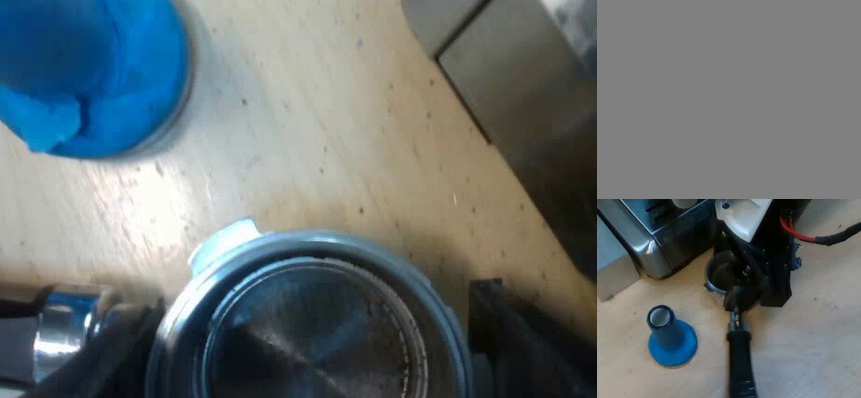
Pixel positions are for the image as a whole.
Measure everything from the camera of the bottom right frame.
[request] Tell me the distance from the viewpoint to the metal holder at (718, 274). Tell me briefly.
[reply] The depth of the metal holder at (718, 274) is 402 mm.
[request] Looking at this photo, would you say the wooden tabletop at (828, 312) is nearer to the camera than the blue tamper at (670, 340)? (yes/no)
[reply] no
[request] how far between the metal holder at (718, 274) and the blue tamper at (670, 340)
Tell me briefly.
[reply] distance from the metal holder at (718, 274) to the blue tamper at (670, 340) is roughly 91 mm
